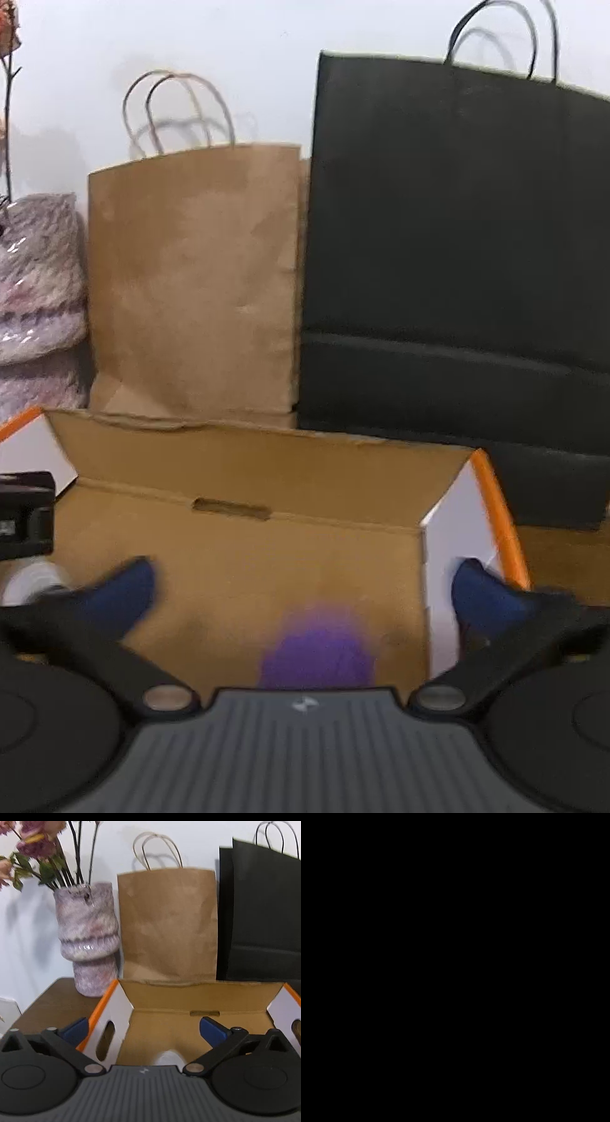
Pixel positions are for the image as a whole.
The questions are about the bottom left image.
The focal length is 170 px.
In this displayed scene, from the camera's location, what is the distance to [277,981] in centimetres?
26.7

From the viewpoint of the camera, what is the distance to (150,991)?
11.92 inches

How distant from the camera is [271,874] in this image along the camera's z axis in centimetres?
21.7

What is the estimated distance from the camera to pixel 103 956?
328 mm

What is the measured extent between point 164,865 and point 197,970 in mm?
244

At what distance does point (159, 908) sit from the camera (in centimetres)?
32.4

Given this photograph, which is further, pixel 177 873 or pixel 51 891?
pixel 51 891

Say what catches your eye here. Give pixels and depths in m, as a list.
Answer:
- cardboard box [192, 988]: 0.291 m
- white cap [169, 1057]: 0.223 m

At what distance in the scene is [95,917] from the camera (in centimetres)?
29.5

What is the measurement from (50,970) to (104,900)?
337mm

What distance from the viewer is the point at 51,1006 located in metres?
0.339

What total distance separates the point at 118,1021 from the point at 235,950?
0.778 ft

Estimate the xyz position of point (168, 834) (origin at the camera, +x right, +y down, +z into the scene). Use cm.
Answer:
(4.4, -30.8, 29.8)

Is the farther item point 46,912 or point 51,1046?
point 46,912

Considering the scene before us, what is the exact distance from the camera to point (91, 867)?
13.71 inches

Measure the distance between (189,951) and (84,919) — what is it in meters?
0.209

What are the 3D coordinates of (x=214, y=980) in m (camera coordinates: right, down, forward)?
(0.137, 0.018, 0.352)

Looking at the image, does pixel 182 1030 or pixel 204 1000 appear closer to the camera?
pixel 182 1030
